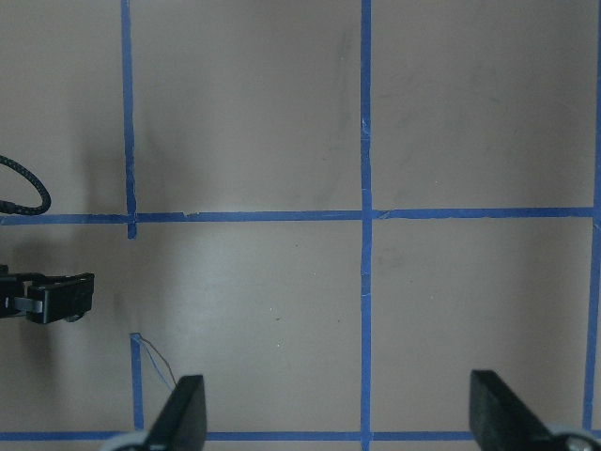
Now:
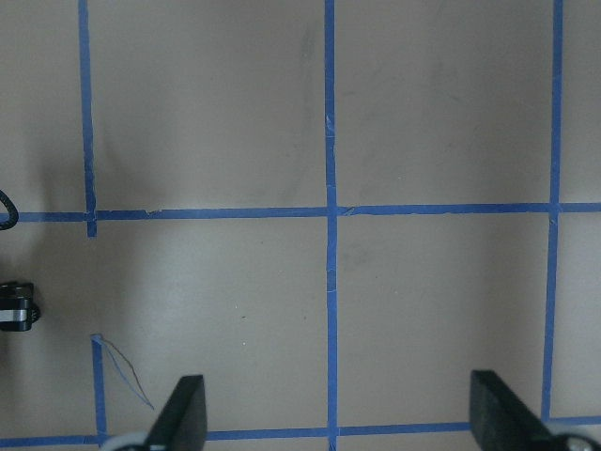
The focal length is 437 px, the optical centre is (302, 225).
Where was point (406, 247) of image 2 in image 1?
[442, 251]
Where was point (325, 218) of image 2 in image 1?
[360, 221]
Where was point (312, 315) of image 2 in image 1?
[346, 318]
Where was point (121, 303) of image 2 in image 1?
[159, 303]
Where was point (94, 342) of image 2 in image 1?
[133, 341]
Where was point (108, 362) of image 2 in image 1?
[146, 360]
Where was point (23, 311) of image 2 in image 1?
moved
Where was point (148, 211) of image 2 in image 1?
[186, 214]
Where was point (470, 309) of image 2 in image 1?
[509, 316]
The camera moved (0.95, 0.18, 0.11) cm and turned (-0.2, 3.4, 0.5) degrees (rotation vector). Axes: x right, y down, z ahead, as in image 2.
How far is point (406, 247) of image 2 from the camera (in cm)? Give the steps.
Same point in image 1: (442, 251)
Lens distortion: small
With the camera's turn undone = (442, 251) rotated by (0.2, -3.4, -0.5) degrees = (414, 248)
Disparity in x = 414 - 406 = 8 px, too small to triangulate
Depth ≈ 46.1 cm
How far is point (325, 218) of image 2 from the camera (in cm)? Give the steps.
Same point in image 1: (360, 221)
Lens distortion: small
With the camera's turn undone = (360, 221) rotated by (0.2, -3.4, -0.5) degrees = (334, 219)
Disparity in x = 334 - 325 = 9 px, too small to triangulate
Depth ≈ 45.5 cm
